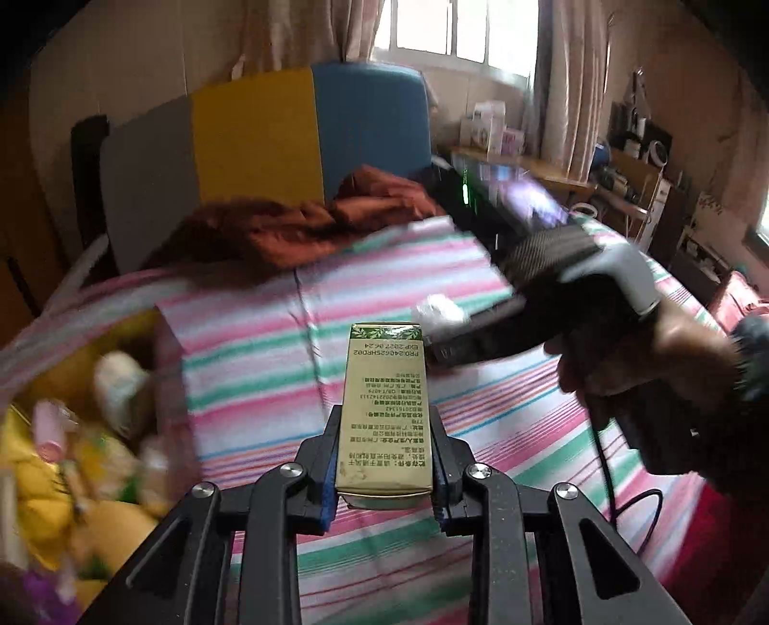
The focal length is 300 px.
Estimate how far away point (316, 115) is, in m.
0.680
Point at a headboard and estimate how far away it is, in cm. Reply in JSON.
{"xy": [259, 134], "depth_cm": 65.5}
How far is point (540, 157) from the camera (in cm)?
120.0
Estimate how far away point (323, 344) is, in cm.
25.5
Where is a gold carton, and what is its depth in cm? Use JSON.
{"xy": [381, 409], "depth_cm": 9.9}
